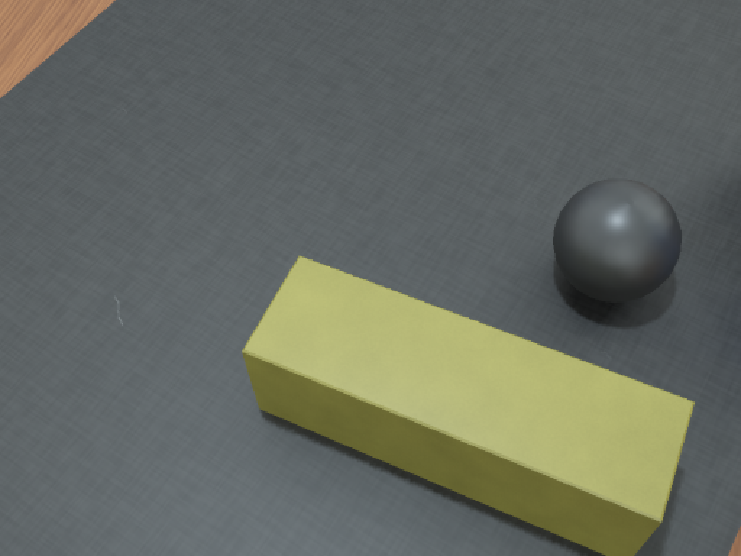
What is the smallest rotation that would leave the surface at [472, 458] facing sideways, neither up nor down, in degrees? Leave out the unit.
0

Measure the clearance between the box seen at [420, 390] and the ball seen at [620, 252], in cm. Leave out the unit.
5

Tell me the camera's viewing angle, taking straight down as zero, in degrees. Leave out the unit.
33

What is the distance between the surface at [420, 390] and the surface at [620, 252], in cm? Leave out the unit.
11

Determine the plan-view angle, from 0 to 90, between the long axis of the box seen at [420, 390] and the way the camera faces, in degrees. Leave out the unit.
64

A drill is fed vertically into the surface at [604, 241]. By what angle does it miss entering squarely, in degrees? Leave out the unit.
43

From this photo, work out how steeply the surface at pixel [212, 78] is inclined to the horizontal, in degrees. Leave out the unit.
0

